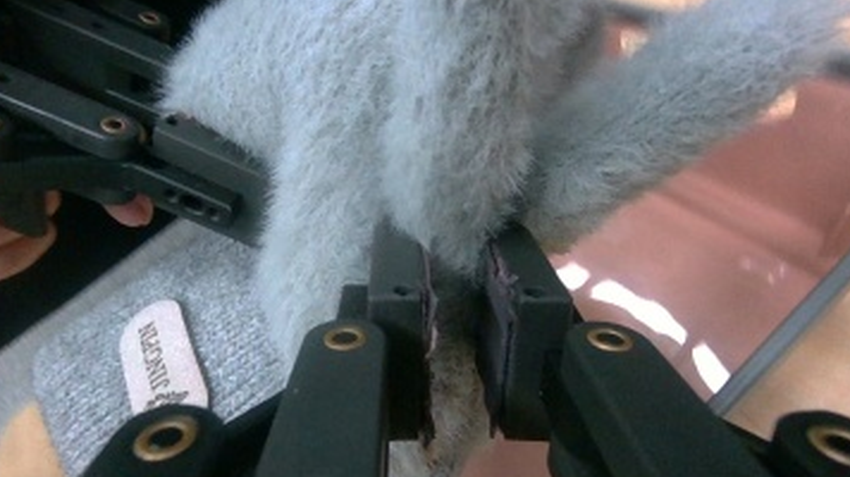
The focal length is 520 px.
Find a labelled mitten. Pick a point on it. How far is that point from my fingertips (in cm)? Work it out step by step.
Where the fingertips would meet: at (436, 266), depth ~ 11.2 cm
Labelled mitten: at (731, 51), depth ~ 8.9 cm
Forward = object depth - fingertip depth = 8.9 - 11.2 = -2.3 cm
Right of the fingertips ~ 5.0 cm
Down from the fingertips ~ -3.9 cm
Total distance = sqrt(forward**2 + right**2 + down**2) = sqrt((-2.3)**2 + 5.0**2 + (-3.9)**2) = 6.7 cm
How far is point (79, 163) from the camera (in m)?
0.120
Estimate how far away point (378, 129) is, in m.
0.097
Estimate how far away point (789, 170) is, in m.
0.223
